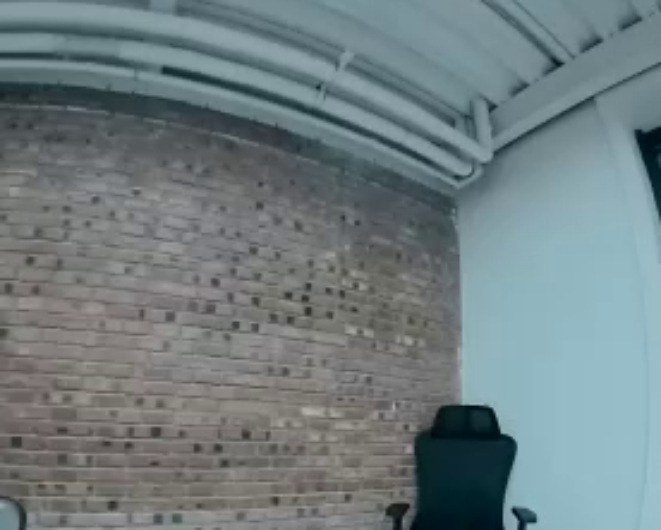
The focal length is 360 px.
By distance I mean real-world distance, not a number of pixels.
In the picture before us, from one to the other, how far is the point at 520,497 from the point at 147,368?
1897 millimetres

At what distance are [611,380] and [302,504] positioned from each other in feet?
4.986

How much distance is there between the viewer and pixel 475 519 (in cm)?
145.4

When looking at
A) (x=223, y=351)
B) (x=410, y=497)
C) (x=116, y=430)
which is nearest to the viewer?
(x=116, y=430)

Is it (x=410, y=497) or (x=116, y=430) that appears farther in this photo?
(x=410, y=497)

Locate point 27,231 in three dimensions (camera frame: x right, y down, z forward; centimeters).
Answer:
(-117.8, -23.2, 123.4)

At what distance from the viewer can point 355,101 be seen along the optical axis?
1.942 m

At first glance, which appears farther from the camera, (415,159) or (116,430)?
(415,159)

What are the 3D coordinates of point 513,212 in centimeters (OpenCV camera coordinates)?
(105.6, -35.3, 215.0)

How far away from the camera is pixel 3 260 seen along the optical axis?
1.149 metres

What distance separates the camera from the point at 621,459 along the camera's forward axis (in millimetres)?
1202

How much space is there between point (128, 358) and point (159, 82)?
1.272 meters

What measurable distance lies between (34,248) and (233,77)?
1113mm

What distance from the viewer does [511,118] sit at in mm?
2198

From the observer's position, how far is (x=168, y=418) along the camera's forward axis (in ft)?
4.051

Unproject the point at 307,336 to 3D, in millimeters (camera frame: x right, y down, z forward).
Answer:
(-103, 326, 1670)

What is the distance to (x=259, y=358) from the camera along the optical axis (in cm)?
151.5

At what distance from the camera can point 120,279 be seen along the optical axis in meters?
1.349

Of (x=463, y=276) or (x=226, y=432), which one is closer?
(x=226, y=432)

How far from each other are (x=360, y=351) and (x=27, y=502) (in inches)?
63.95

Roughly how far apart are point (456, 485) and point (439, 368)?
679 mm

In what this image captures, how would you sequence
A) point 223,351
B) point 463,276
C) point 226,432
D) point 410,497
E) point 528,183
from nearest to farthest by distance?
point 226,432 < point 223,351 < point 410,497 < point 528,183 < point 463,276

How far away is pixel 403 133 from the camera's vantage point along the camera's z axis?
6.634ft
